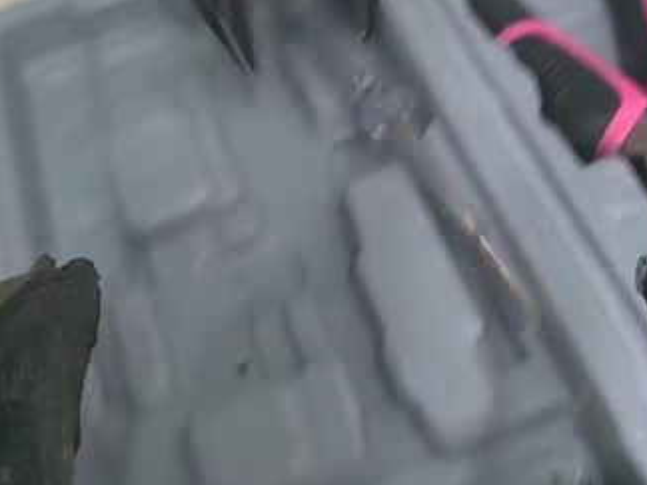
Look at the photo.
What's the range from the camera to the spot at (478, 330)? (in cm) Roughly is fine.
17

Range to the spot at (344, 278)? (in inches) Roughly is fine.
7

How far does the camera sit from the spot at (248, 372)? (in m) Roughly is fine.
0.18

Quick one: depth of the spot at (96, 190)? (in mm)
206

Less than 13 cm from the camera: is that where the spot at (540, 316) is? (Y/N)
N

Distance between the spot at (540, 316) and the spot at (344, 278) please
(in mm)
44

